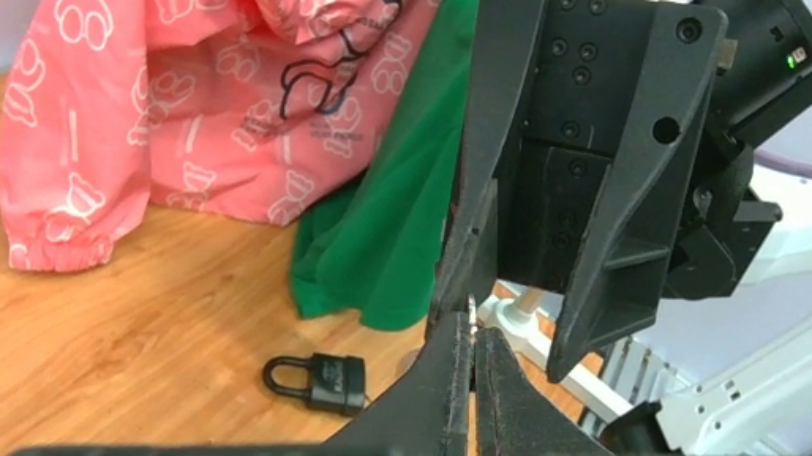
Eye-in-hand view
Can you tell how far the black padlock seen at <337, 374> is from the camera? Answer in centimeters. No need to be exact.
The camera is 60 centimeters from the black padlock seen at <337, 374>.
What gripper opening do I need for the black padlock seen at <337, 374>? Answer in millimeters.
I'd say 48 millimeters.
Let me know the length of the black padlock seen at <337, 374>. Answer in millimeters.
87 millimeters end to end.
